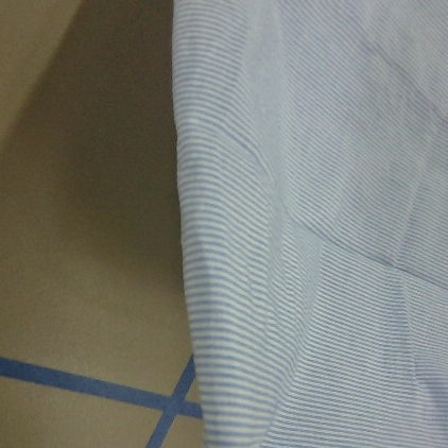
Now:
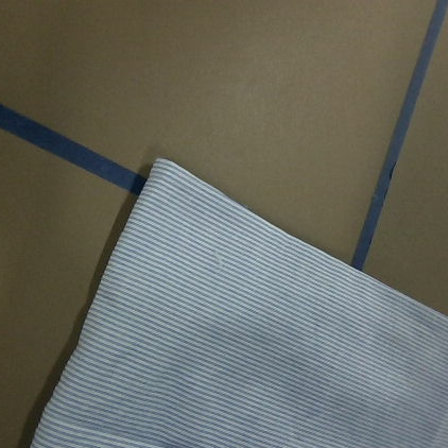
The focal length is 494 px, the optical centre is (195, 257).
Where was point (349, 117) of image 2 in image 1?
out of view
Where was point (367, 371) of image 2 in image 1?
out of view
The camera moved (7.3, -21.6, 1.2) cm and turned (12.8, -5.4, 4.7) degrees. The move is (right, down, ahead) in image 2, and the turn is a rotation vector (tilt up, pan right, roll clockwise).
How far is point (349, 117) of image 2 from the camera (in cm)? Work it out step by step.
In image 1: out of view, so can't triangulate
Depth ≈ 30.3 cm
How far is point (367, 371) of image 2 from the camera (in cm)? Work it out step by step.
In image 1: out of view, so can't triangulate
Depth ≈ 30.9 cm
